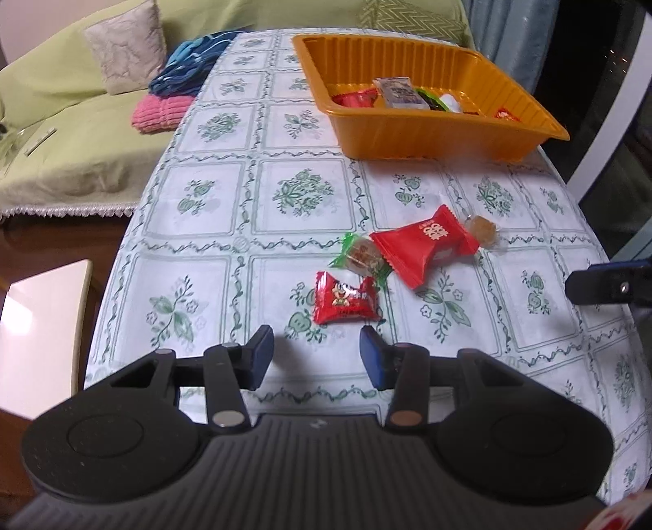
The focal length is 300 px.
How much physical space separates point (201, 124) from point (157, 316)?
216 mm

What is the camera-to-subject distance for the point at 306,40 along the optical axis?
0.299 metres

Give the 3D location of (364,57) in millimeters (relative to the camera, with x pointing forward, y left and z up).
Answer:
(322, -59, 255)

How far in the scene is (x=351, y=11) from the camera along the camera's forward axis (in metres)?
0.913

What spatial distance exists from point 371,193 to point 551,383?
203mm

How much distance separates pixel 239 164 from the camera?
25.6cm

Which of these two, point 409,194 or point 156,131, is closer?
point 409,194

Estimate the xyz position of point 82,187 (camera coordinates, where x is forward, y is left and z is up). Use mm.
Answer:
(963, 982, 293)

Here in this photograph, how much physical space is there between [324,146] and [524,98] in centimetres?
25.7

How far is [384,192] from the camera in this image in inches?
9.35

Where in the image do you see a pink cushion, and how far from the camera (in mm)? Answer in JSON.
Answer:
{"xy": [161, 113], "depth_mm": 814}

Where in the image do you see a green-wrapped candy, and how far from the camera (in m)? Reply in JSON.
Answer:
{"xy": [361, 254], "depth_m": 0.190}

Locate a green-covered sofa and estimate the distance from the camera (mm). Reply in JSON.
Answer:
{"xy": [73, 134], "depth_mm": 941}

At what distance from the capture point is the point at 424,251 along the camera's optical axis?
0.178m

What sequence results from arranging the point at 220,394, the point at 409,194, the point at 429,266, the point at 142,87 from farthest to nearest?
the point at 142,87 > the point at 409,194 > the point at 429,266 > the point at 220,394

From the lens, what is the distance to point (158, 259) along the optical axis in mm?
199

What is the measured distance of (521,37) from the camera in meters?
0.654

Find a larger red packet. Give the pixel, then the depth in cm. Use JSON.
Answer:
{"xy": [426, 246], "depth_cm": 17.8}

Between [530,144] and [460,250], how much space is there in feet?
0.586

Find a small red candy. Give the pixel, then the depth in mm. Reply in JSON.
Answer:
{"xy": [345, 298], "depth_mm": 173}

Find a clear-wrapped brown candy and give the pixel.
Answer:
[482, 232]

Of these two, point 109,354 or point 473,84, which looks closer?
point 109,354

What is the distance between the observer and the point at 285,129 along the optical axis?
0.286 meters
